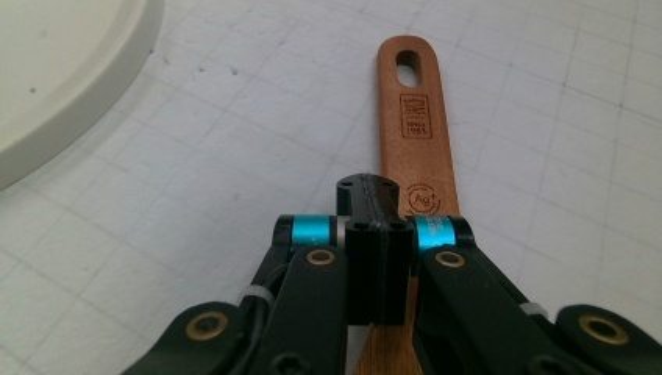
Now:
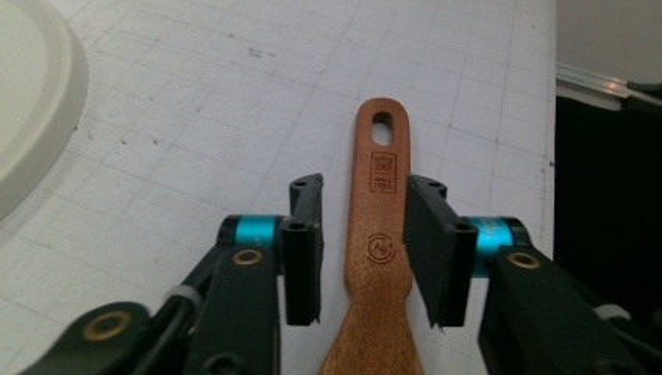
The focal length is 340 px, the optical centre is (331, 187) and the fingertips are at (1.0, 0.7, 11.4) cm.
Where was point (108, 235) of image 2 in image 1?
[185, 164]
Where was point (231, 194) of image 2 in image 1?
[318, 134]
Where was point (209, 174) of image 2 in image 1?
[294, 111]
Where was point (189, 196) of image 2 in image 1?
[272, 132]
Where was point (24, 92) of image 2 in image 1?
[103, 8]
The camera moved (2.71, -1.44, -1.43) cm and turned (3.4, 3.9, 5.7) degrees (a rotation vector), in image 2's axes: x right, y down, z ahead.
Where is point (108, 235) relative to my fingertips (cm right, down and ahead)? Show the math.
Match in image 1: (185, 164)
Lens distortion: small
Corrected for the turn = (185, 164) rotated by (-3.4, -3.9, -5.7) degrees = (156, 200)
Shift in x = 156 − 108 = 48 px
Pixels from centre = 156 − 331 = -175 px
Depth = (focal length × move right − pixels from centre × move ahead) / shift = (340 × 2.71 − (-175) × (-1.43)) / 48 = (921.4 − 250.25) / 48 = 671.15 / 48 = 14.0 cm
Right of the camera = (x − centre x) × depth / focal length = (108 − 331) × 14.0 / 340 = -9.2 cm
Down from the camera = (y − centre y) × depth / focal length = (235 − 187) × 14.0 / 340 = 2.0 cm
From the fingertips = (right, down, depth) − fingertips = (-9.2, 2.0, 14.0) − (1.0, 0.7, 11.4) = (-10.2, 1.3, 2.6) cm
Would closing now pinch that exact spot? no
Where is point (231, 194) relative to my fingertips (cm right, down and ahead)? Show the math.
Match in image 1: (318, 134)
Lens distortion: small
Corrected for the turn = (318, 134) rotated by (-3.4, -3.9, -5.7) degrees = (291, 157)
Shift in x = 291 − 231 = 60 px
Pixels from centre = 291 − 331 = -40 px
Depth = (focal length × move right − pixels from centre × move ahead) / shift = (340 × 2.71 − (-40) × (-1.43)) / 60 = (921.4 − 57.2) / 60 = 864.2 / 60 = 14.4 cm
Right of the camera = (x − centre x) × depth / focal length = (231 − 331) × 14.4 / 340 = -4.2 cm
Down from the camera = (y − centre y) × depth / focal length = (194 − 187) × 14.4 / 340 = 0.3 cm
From the fingertips = (right, down, depth) − fingertips = (-4.2, 0.3, 14.4) − (1.0, 0.7, 11.4) = (-5.2, -0.4, 3.0) cm
Would closing now pinch that exact spot? no
